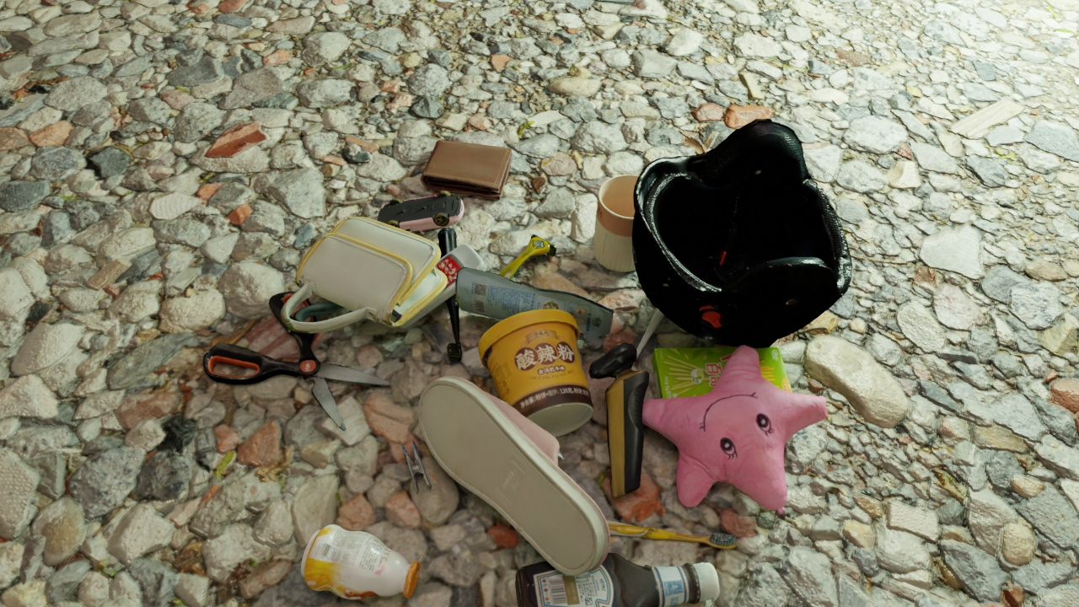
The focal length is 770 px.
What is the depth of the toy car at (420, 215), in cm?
108.2
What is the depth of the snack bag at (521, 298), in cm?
93.4
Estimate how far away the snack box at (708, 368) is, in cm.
92.6
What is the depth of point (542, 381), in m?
0.814
